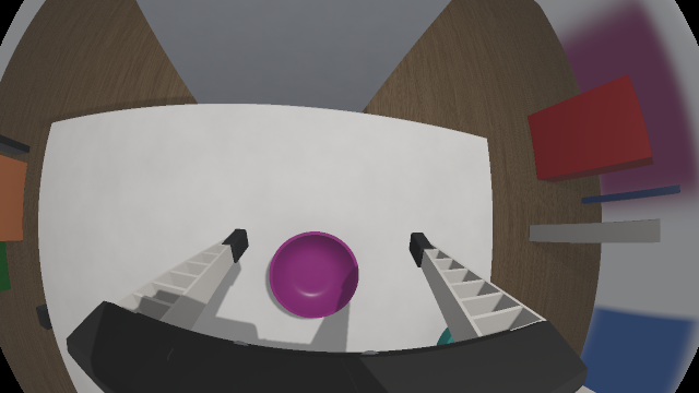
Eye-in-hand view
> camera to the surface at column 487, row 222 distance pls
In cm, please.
29.2 cm.
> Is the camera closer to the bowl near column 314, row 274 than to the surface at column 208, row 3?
Yes.
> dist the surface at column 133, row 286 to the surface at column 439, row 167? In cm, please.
Somewhere around 38.9 cm.
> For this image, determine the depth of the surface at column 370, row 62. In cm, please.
It's roughly 62.4 cm from the lens.
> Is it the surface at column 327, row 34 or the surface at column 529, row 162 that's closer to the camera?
The surface at column 327, row 34 sits closer.
